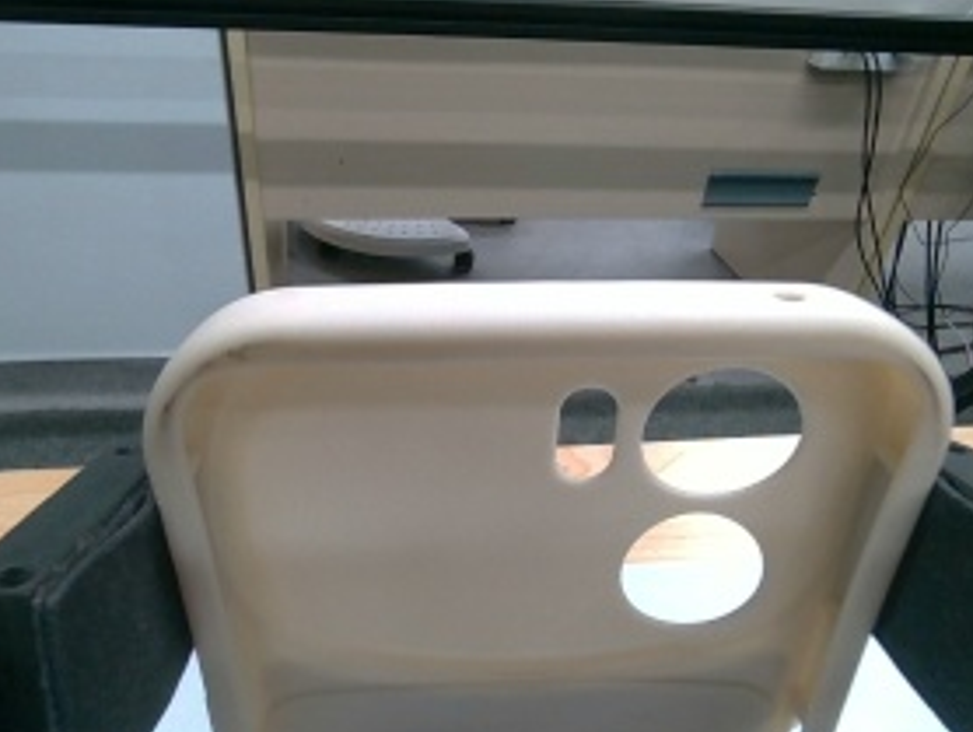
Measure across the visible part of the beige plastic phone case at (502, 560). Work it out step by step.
Physical size ≈ 7.5 cm
Opposite edges: (176, 560), (894, 560)
Apparent size = 894 - 176 = 718 px
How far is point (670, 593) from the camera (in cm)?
28.7
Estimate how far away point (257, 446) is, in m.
0.07
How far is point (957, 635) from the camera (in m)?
0.08
